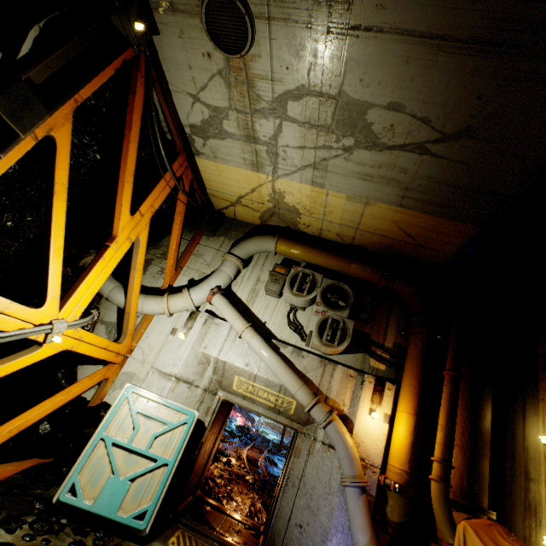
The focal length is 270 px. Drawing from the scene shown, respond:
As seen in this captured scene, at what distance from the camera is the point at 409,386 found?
5551 millimetres

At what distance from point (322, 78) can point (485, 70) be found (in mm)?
2058

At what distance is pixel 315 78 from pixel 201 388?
21.2 feet

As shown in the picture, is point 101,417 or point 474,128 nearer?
point 474,128

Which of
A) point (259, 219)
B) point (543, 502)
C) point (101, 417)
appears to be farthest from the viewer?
point (259, 219)

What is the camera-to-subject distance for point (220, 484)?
814cm

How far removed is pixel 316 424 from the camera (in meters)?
5.93

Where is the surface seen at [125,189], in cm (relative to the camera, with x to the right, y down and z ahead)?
(-273, -154, 506)

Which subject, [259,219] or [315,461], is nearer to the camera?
[315,461]

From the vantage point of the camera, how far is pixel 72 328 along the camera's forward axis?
4.78 m

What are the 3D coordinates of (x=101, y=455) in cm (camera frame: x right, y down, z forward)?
(-305, 326, 487)

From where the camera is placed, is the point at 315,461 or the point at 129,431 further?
the point at 315,461

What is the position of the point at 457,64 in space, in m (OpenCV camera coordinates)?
(2.31, -2.61, 3.42)

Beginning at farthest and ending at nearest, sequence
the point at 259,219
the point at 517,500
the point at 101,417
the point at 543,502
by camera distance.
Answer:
the point at 259,219 > the point at 101,417 > the point at 517,500 > the point at 543,502

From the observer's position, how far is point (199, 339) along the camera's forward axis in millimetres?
6465

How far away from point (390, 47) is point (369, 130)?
117 cm

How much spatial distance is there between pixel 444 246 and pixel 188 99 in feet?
20.5

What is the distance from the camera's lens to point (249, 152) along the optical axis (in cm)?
593

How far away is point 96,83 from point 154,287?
4.84m

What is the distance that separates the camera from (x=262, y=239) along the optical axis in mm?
7297

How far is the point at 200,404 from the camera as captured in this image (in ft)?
20.4

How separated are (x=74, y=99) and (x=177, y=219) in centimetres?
335

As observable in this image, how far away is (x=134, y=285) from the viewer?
20.0 feet
